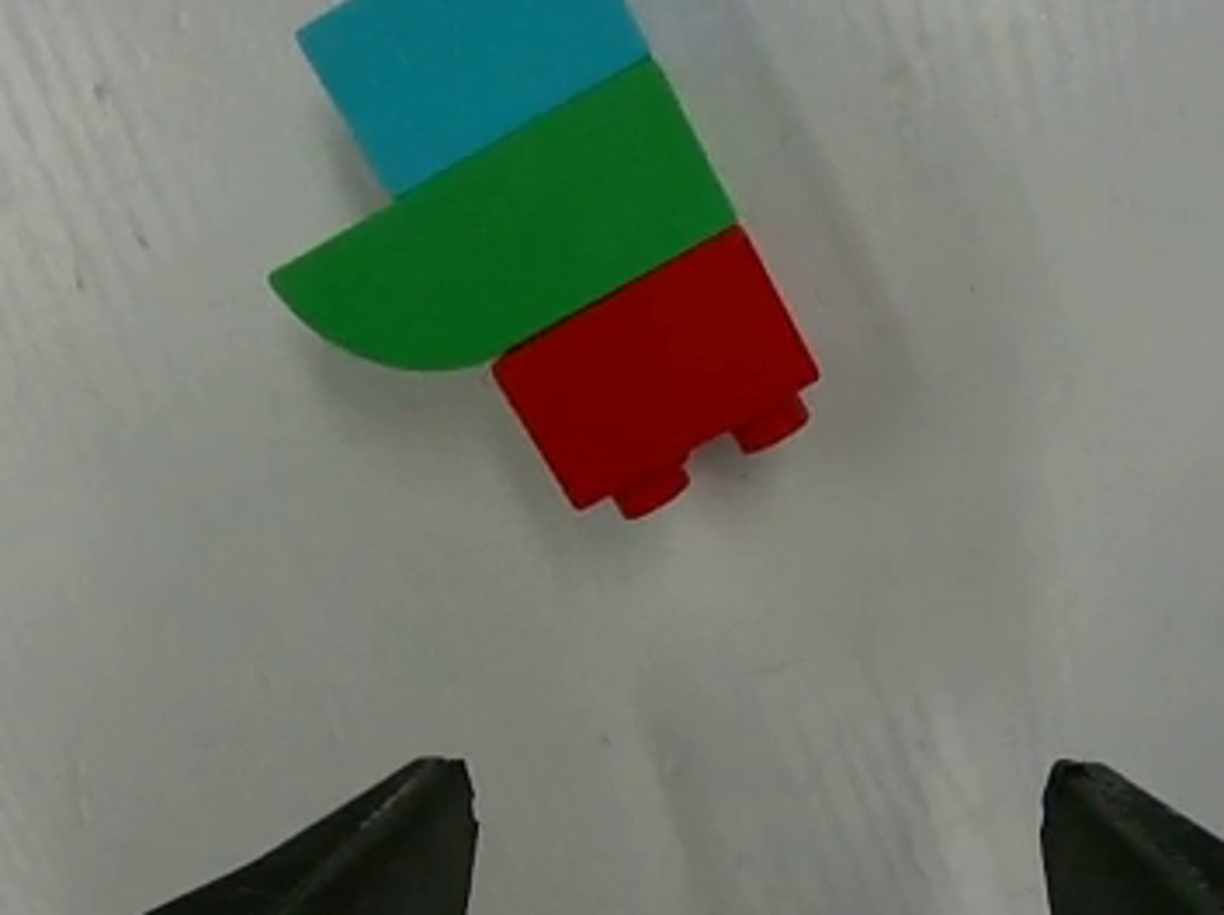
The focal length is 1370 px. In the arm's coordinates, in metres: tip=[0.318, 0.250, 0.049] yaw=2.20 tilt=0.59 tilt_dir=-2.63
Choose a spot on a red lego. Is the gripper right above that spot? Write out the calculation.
Red lego: pixel (688, 358)
Going straight down, the gripper lands at: (731, 662)
Offset right in the image: about -0.006 m
Offset up in the image: about 0.045 m
Image right, in the arm's axes = (cos(yaw), sin(yaw)) = (cos(2.20), sin(2.20)) = (-0.589, 0.808)
Image up, in the arm's axes = (-sin(yaw), cos(yaw)) = (-0.808, -0.589)
Move = offset right * image right + offset up * image up = -0.006 * (-0.589, 0.808) + 0.045 * (-0.808, -0.589) = (-0.033, -0.031) m
Target = tip + move = (0.318, 0.250) + (-0.033, -0.031) = (0.285, 0.219) m
Distance to move = sqrt((-0.033)^2 + (-0.031)^2) = 0.045 m
Lined up (within 0.02 m)? 0.045 >= 0.02, so no
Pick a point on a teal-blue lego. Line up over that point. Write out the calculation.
Teal-blue lego: pixel (497, 29)
Going straight down, the gripper lands at: (731, 662)
Offset right in the image: about -0.025 m
Offset up in the image: about 0.078 m
Image right, in the arm's axes = (cos(yaw), sin(yaw)) = (cos(2.20), sin(2.20)) = (-0.589, 0.808)
Image up, in the arm's axes = (-sin(yaw), cos(yaw)) = (-0.808, -0.589)
Move = offset right * image right + offset up * image up = -0.025 * (-0.589, 0.808) + 0.078 * (-0.808, -0.589) = (-0.048, -0.066) m
Target = tip + move = (0.318, 0.250) + (-0.048, -0.066) = (0.270, 0.184) m
Distance to move = sqrt((-0.048)^2 + (-0.066)^2) = 0.082 m
Already lined up (within 0.02 m)? 0.082 >= 0.02, so no
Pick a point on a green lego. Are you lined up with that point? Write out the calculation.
Green lego: pixel (573, 206)
Going straight down, the gripper lands at: (731, 662)
Offset right in the image: about -0.017 m
Offset up in the image: about 0.061 m
Image right, in the arm's axes = (cos(yaw), sin(yaw)) = (cos(2.20), sin(2.20)) = (-0.589, 0.808)
Image up, in the arm's axes = (-sin(yaw), cos(yaw)) = (-0.808, -0.589)
Move = offset right * image right + offset up * image up = -0.017 * (-0.589, 0.808) + 0.061 * (-0.808, -0.589) = (-0.039, -0.050) m
Target = tip + move = (0.318, 0.250) + (-0.039, -0.050) = (0.279, 0.200) m
Distance to move = sqrt((-0.039)^2 + (-0.050)^2) = 0.063 m
Lined up (within 0.02 m)? 0.063 >= 0.02, so no
